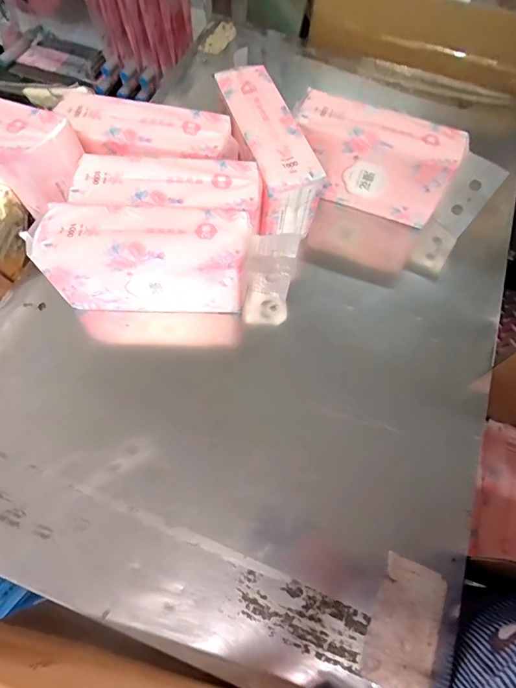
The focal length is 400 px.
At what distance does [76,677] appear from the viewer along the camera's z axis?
14.67 inches

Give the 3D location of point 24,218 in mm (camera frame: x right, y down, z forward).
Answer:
(-343, -184, 590)

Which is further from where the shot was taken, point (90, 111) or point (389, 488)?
point (90, 111)

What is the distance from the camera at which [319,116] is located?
23.89 inches

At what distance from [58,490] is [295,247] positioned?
1.404 feet

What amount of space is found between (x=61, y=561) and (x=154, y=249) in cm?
37.7

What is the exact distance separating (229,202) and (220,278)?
4.17 inches

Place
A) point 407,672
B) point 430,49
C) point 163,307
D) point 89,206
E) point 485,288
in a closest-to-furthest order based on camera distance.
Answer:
point 407,672, point 89,206, point 163,307, point 485,288, point 430,49

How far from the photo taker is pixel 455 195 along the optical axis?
0.638 meters

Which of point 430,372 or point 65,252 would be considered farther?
point 430,372

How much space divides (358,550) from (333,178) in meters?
0.551

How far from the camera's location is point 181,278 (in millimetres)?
522

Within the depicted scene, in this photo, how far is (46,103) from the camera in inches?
25.76

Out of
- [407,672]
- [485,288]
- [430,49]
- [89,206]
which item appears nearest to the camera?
[407,672]

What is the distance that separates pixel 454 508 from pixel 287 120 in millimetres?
586

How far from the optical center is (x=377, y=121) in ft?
2.009

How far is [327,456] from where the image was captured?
533 millimetres

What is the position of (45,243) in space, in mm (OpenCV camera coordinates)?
(-258, -122, 485)

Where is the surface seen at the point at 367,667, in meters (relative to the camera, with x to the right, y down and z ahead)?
(0.118, 0.347, 0.430)

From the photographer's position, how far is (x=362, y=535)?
49.3 centimetres

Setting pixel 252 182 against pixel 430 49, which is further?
pixel 430 49

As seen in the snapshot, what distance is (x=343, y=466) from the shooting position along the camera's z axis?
0.530 m

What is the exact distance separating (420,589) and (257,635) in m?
0.191
